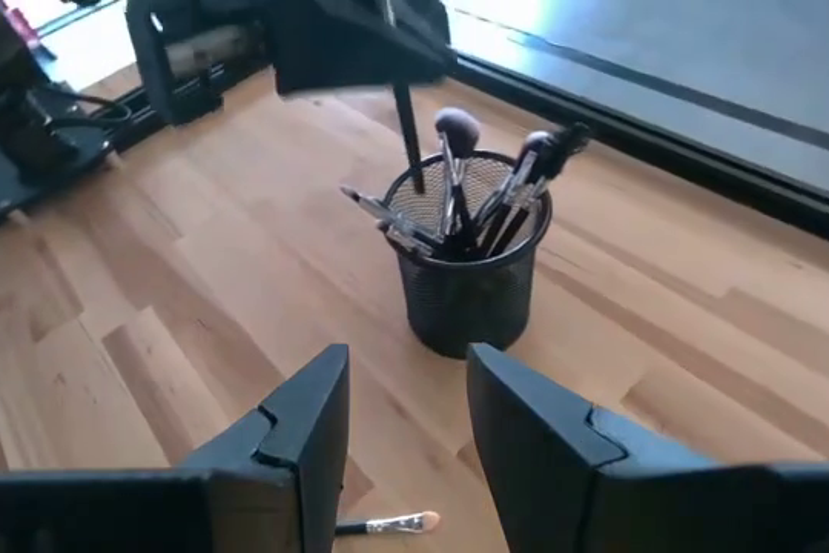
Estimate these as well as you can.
Along the approach vector, what's the offset from the TCP to the makeup brush at (418, 523) (mm)? Answer in JSON.
Answer:
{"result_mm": 107}
Lining up with the makeup brush at (418, 523) — what's the left/right and up/down move for the gripper (mm)? Answer in JSON. Count right and up as positive.
Answer:
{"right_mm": 16, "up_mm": -159}
